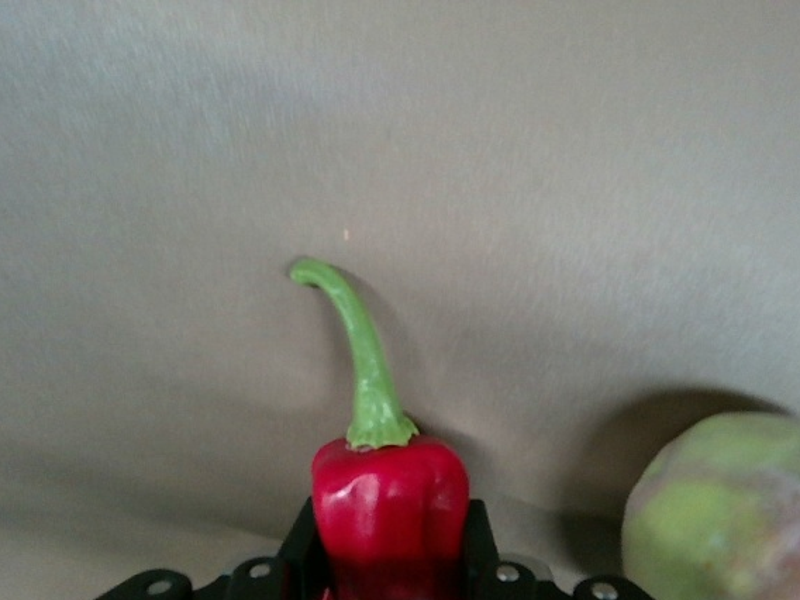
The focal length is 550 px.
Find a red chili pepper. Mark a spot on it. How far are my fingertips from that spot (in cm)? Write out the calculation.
Where the fingertips would meet: pixel (395, 550), depth ≈ 16.4 cm
Red chili pepper: pixel (389, 485), depth ≈ 12.8 cm
Ahead = object depth − fingertip depth = 12.8 − 16.4 = -3.6 cm
Right of the fingertips ≈ 0.1 cm
Down from the fingertips ≈ -2.9 cm
Total distance = √(ahead² + right² + down²) = √((-3.6)² + 0.1² + (-2.9)²) = 4.6 cm
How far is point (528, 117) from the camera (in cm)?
13.6
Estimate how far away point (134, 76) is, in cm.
12.8
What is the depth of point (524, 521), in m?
0.16
